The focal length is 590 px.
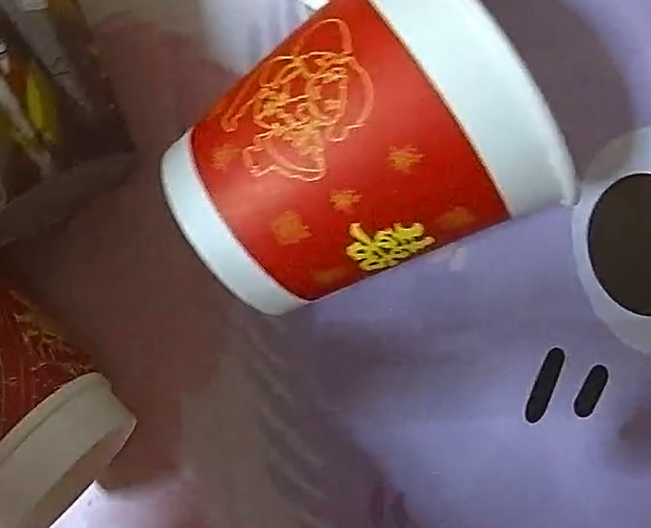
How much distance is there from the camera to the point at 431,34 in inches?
3.90

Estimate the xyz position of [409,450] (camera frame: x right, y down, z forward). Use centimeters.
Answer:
(2.6, 5.4, 16.6)

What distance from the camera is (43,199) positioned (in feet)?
0.48

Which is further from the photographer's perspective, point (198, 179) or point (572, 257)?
point (572, 257)

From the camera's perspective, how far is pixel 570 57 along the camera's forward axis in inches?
6.20

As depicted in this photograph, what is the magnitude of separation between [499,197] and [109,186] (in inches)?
4.76

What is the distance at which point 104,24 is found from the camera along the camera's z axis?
0.612 feet

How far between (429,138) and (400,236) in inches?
0.90

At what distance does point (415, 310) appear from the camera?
0.17 meters

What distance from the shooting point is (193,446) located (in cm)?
17.9

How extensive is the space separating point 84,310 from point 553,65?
16.9 cm

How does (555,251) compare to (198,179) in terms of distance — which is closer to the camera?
(198,179)

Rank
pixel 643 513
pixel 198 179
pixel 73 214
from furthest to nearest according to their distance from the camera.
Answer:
pixel 73 214
pixel 643 513
pixel 198 179

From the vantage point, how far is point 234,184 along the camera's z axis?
118 mm

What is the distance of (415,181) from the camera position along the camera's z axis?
0.357ft

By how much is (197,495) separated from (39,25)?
0.499ft

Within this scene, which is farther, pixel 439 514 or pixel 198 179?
pixel 439 514

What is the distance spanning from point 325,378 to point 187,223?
0.233 ft

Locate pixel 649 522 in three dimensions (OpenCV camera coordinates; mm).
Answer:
(104, 71, 150)

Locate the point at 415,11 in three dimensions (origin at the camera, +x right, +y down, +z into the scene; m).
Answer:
(0.018, -0.047, 0.101)

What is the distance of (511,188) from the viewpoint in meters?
0.11

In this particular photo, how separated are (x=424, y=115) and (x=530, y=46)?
0.08m

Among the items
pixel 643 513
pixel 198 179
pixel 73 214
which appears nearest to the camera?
pixel 198 179
